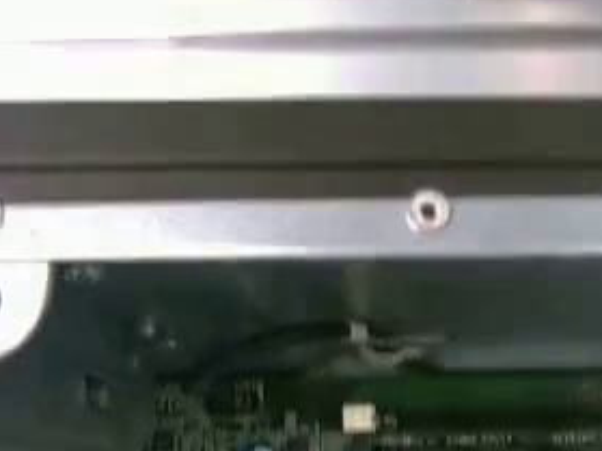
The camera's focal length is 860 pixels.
(1) Tell me how far into the scene point (197, 108) sits, measured from the camera.
Solution: 0.101 m from the camera.
(2) Tell me how far into the scene point (283, 443) sits, measured from the camera.
Solution: 0.238 m from the camera.
(3) Tell me how far into the scene point (335, 63) sits, measured from the camera.
Solution: 0.291 m from the camera.
(4) Tell me how far into the scene point (357, 115) sits, measured from the camera.
Solution: 0.100 m from the camera.
